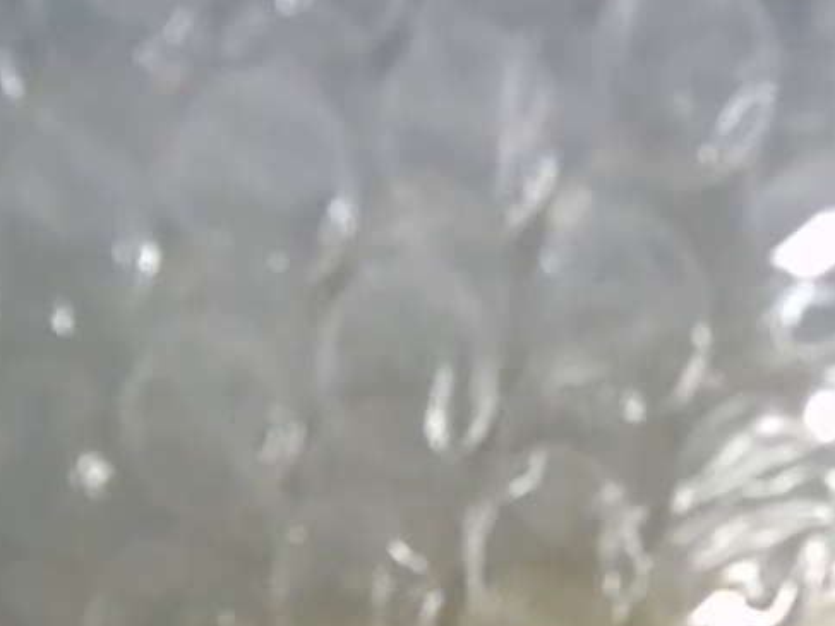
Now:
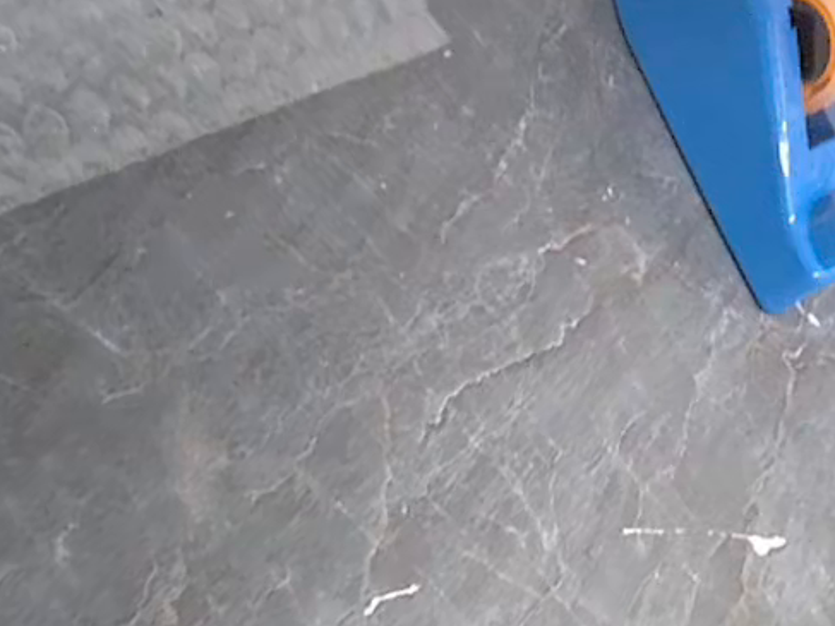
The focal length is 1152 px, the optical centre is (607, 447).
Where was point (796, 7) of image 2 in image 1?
out of view
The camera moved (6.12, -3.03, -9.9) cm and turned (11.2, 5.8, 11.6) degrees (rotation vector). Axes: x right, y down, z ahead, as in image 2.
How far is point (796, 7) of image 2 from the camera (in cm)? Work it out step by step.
Same point in image 1: out of view, so can't triangulate
Estimated depth ≈ 35.0 cm
